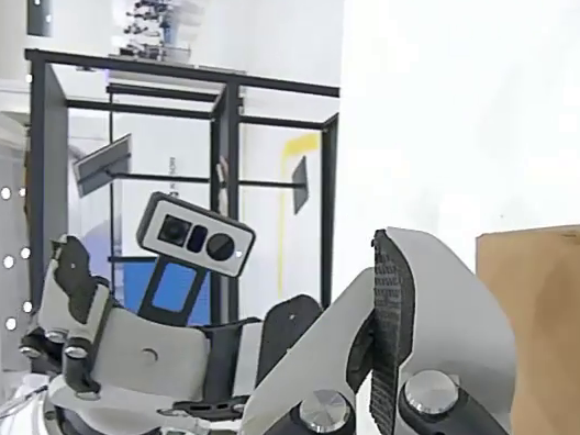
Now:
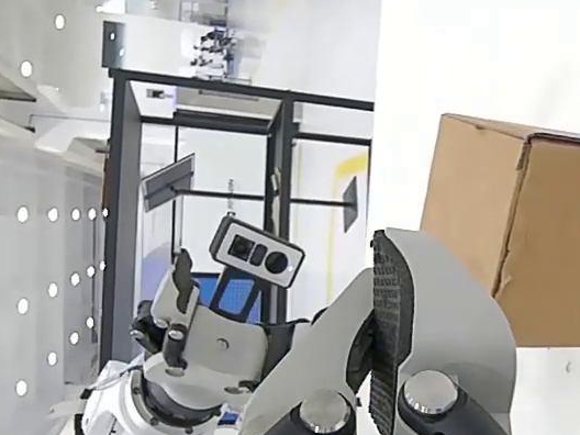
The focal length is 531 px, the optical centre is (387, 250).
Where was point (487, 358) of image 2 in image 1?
moved
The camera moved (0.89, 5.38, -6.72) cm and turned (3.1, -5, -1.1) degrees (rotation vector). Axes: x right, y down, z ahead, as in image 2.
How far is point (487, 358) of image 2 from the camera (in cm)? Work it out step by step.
Same point in image 1: it moved, so can't triangulate
Depth by eye ≈ 9.7 cm
